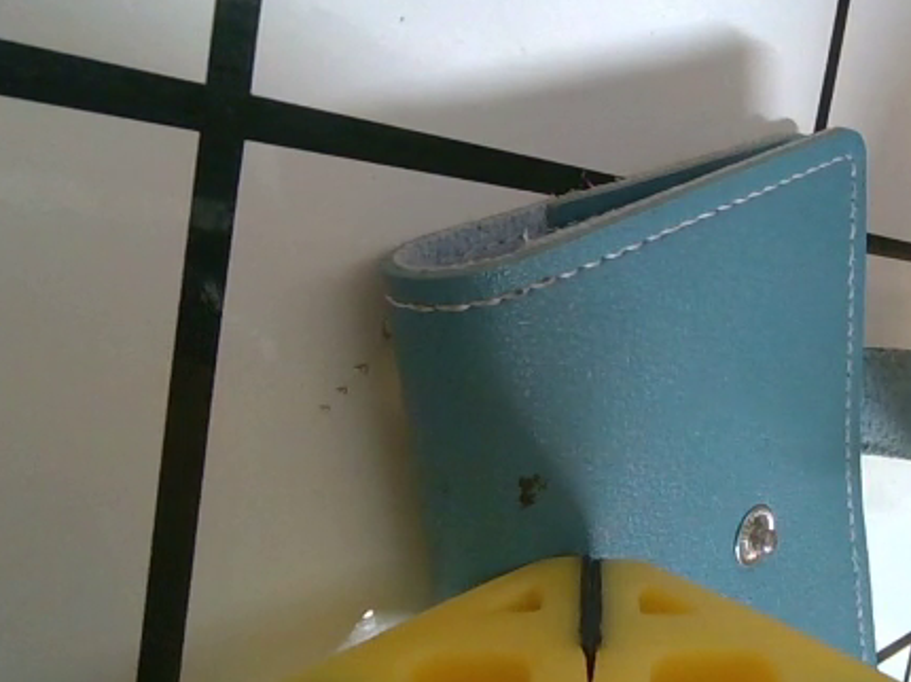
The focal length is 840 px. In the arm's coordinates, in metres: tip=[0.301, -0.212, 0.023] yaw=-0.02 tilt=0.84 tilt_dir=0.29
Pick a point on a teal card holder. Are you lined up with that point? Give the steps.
Teal card holder: at (668, 356)
Spot straight below the gripper: (495, 550)
Gap right in the picture: about 0.009 m
Gap up in the picture: about 0.027 m
Picture right, in the arm's axes = (cos(yaw), sin(yaw)) = (cos(-0.02), sin(-0.02)) = (1.000, -0.020)
Picture up, in the arm's axes = (-sin(yaw), cos(yaw)) = (0.020, 1.000)
Move = gap right * picture right + gap up * picture up = 0.009 * (1.000, -0.020) + 0.027 * (0.020, 1.000) = (0.010, 0.027) m
Goal = tip + move = (0.301, -0.212) + (0.010, 0.027) = (0.311, -0.185) m
Length of the move = sqrt(0.010^2 + 0.027^2) = 0.029 m
Lined up (within 0.02 m)? 0.029 >= 0.02, so no
